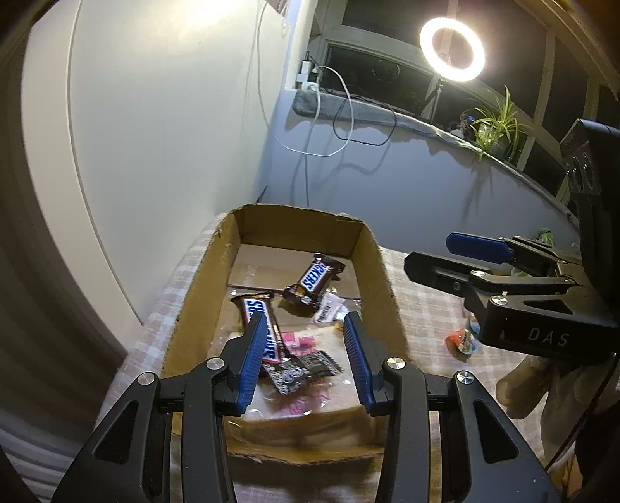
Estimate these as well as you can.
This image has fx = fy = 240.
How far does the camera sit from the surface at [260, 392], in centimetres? Around 14.3 cm.
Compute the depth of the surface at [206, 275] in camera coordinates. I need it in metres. About 0.203 m from the camera.
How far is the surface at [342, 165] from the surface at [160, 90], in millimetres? Roughly 608 mm.
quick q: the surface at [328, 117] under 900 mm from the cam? Yes.
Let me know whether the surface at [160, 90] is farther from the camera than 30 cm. No.
